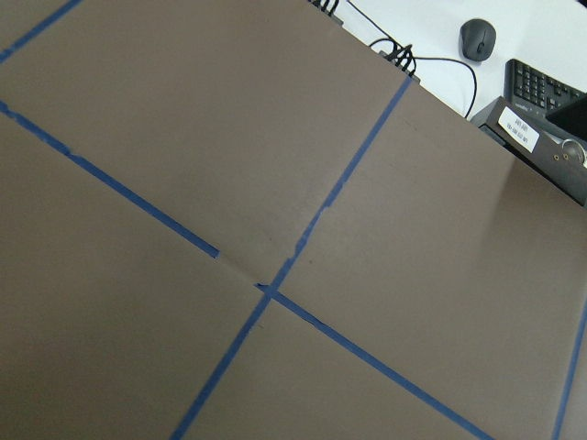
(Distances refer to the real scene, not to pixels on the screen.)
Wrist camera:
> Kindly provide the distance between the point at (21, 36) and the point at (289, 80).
318 millimeters
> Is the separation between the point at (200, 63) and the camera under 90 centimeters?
yes
